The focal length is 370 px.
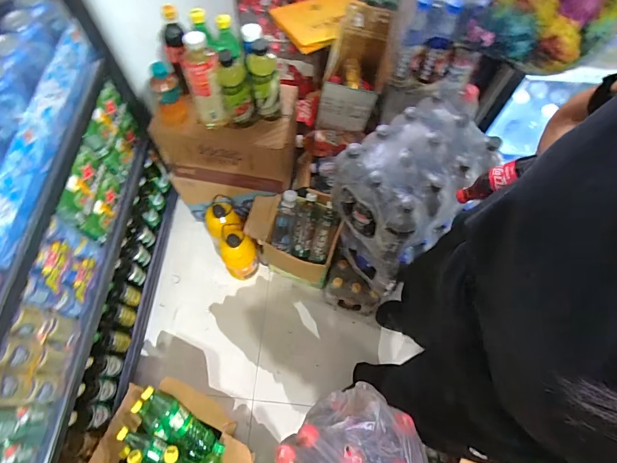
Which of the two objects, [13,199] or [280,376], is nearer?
[13,199]

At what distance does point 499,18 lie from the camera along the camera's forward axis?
27.46 inches

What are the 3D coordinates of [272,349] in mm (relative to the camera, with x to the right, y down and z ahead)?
(-129, 424, 1305)

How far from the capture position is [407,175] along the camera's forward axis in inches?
29.92

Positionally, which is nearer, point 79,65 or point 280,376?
point 79,65

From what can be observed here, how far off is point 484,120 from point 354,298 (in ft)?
2.15

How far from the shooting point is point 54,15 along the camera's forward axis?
2.345 ft

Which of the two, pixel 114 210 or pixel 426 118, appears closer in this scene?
pixel 426 118

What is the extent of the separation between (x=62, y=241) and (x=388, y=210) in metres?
0.72

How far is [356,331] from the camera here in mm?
1328

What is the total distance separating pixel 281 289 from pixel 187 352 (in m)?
0.40

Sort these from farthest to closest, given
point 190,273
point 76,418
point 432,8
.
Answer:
point 190,273
point 76,418
point 432,8

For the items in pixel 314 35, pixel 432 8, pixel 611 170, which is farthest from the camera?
pixel 314 35

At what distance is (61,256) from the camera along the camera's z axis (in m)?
0.80

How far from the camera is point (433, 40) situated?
31.92 inches

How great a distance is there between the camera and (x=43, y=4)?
690 mm

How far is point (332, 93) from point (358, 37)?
21.1 cm

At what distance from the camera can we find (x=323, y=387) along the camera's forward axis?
126.0cm

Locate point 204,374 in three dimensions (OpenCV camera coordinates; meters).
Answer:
(-0.358, 0.495, 1.247)

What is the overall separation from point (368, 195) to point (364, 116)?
46.6 centimetres

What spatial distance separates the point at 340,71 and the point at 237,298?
885mm

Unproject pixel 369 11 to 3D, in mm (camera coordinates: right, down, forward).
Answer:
(178, -650, 1086)

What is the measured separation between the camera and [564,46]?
711 mm
